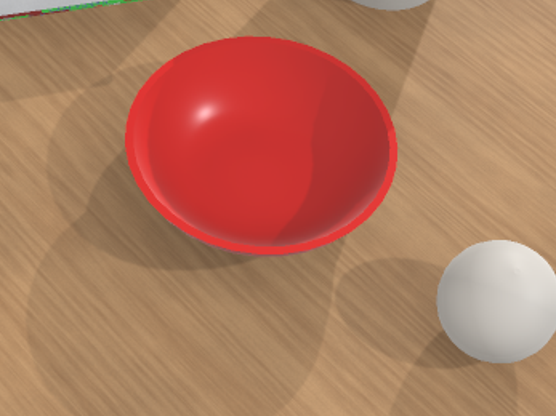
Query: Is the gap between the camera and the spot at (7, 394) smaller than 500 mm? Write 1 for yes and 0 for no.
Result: 1
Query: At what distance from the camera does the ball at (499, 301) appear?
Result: 303 mm.
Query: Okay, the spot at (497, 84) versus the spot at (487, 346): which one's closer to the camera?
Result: The spot at (487, 346).
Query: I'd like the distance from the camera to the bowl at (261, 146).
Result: 373 mm.
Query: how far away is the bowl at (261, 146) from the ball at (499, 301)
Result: 119 mm.
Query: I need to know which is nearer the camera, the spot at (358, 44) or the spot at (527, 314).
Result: The spot at (527, 314).
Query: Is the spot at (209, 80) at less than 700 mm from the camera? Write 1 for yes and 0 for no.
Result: 1
